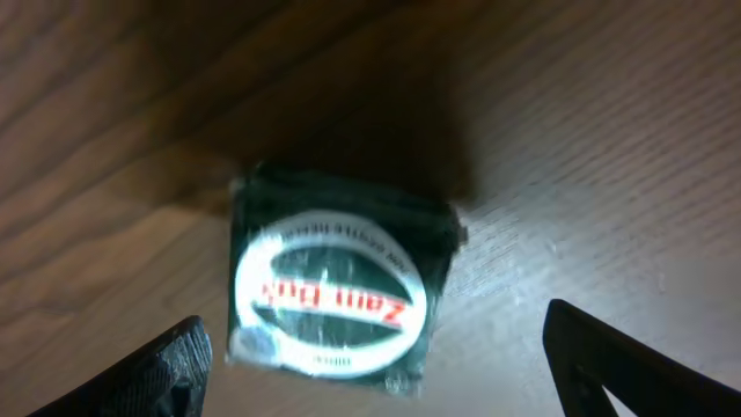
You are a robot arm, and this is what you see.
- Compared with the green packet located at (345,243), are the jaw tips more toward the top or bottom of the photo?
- bottom
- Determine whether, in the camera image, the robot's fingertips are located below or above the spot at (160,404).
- above
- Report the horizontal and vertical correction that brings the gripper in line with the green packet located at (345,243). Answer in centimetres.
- 0.6 centimeters left; 2.0 centimeters up
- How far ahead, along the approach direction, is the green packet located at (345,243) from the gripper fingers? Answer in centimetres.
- ~1.6 centimeters
